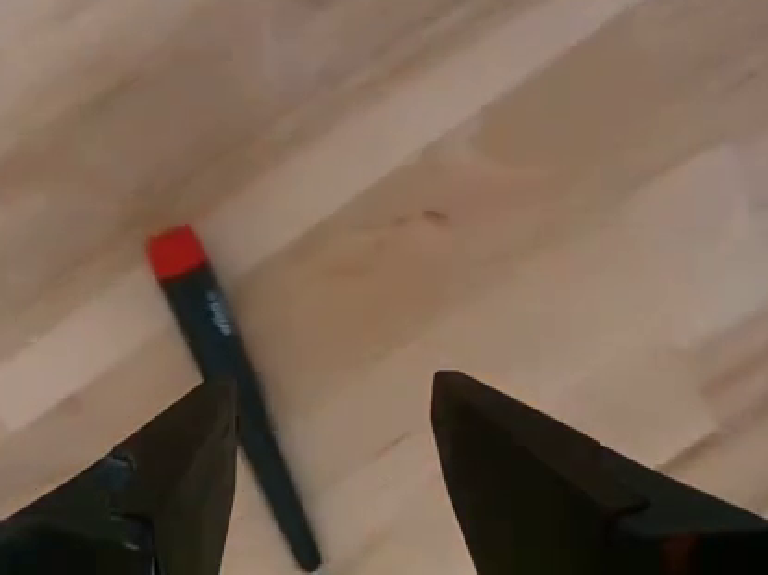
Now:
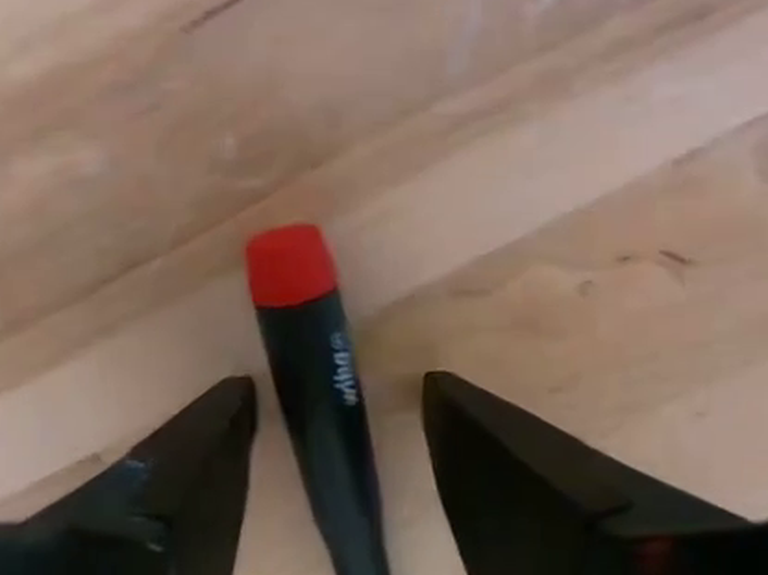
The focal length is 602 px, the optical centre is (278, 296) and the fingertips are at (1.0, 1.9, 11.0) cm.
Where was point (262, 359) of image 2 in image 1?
[173, 317]
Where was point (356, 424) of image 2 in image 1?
[236, 351]
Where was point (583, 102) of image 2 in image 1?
[355, 121]
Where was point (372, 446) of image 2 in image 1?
[253, 367]
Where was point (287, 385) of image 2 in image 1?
[186, 328]
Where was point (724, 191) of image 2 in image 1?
[457, 167]
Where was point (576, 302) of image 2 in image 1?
[375, 252]
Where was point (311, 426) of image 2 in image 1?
[204, 354]
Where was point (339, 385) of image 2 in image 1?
[216, 323]
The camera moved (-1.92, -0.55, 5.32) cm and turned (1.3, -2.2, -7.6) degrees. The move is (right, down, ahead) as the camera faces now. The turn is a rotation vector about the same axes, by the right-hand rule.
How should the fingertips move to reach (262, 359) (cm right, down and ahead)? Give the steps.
Match in image 1: (173, 317)
Lens distortion: small
With the camera's turn undone = (173, 317) rotated by (-1.3, 2.2, 7.6) degrees = (194, 318)
Disparity in x = 194 - 262 = -68 px
Pixels from centre = 194 - 278 = -84 px
Depth = (focal length · move right - pixels from centre · move ahead) / disparity = (602 · (-1.92) - (-84) · 5.32) / (-68) = (-1155.84 - (-446.88)) / (-68) = -708.96 / (-68) = 10.4 cm
Right of the camera = (x - centre x) · depth / focal length = (262 - 278) · 10.4 / 602 = -0.3 cm
Down from the camera = (y - centre y) · depth / focal length = (359 - 296) · 10.4 / 602 = 1.1 cm
Offset = (right, down, depth) - fingertips = (-0.3, 1.1, 10.4) - (1.0, 1.9, 11.0) = (-1.3, -0.8, -0.6) cm
If I closed now, would that point be between the fingertips? yes
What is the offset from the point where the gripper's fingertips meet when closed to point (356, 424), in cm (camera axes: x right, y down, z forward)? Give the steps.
Match in image 1: (236, 351)
Lens distortion: small
With the camera's turn undone = (236, 351) rotated by (-1.3, 2.2, 7.6) degrees = (251, 360)
Disparity in x = 251 - 356 = -105 px
Pixels from centre = 251 - 278 = -27 px
Depth = (focal length · move right - pixels from centre · move ahead) / disparity = (602 · (-1.92) - (-27) · 5.32) / (-105) = (-1155.84 - (-143.64)) / (-105) = -1012.2 / (-105) = 9.6 cm
Right of the camera = (x - centre x) · depth / focal length = (356 - 278) · 9.6 / 602 = 1.2 cm
Down from the camera = (y - centre y) · depth / focal length = (424 - 296) · 9.6 / 602 = 2.0 cm
Offset = (right, down, depth) - fingertips = (1.2, 2.0, 9.6) - (1.0, 1.9, 11.0) = (0.2, 0.1, -1.4) cm
If I closed now, would that point be between the fingertips? yes
